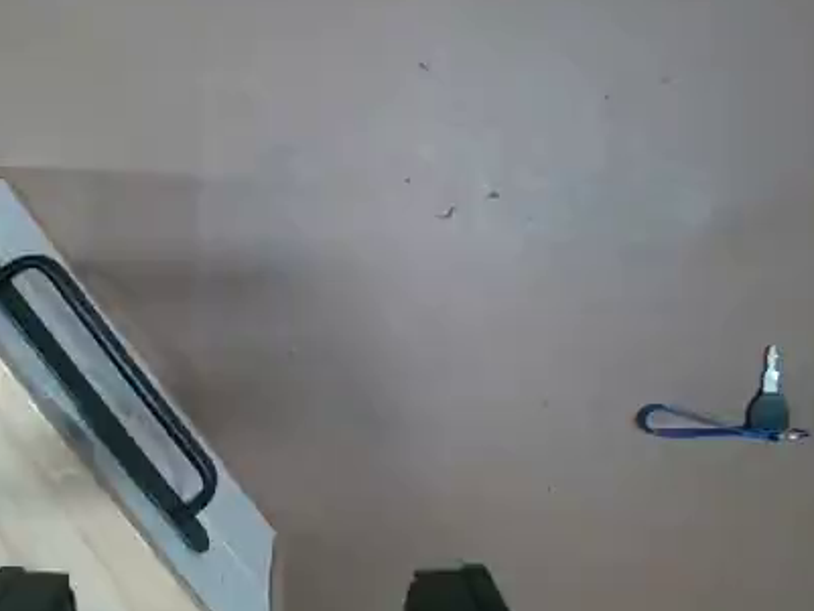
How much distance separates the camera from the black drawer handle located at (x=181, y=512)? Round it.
43 cm

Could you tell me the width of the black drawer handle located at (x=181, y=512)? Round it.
4 cm

